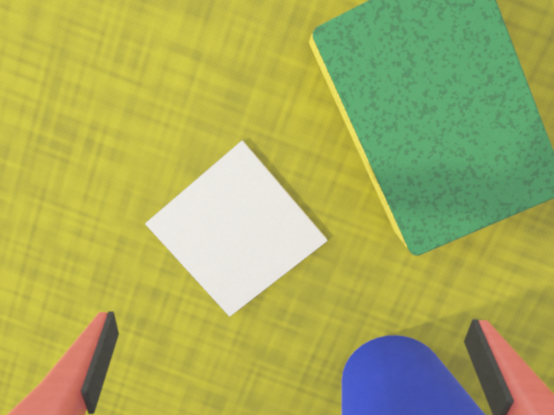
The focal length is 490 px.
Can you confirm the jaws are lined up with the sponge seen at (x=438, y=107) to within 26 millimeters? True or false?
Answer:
False.
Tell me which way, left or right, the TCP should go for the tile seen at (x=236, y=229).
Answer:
Left.
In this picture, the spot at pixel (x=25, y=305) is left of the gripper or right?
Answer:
Left.
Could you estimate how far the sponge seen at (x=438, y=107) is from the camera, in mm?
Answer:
Around 194 millimeters.
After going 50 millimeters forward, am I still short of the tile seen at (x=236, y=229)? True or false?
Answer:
True.
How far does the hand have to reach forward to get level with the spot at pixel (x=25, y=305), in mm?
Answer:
Around 86 millimeters.
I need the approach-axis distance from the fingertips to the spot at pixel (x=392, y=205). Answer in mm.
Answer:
Around 74 millimeters.
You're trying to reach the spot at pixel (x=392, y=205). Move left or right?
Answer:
Right.
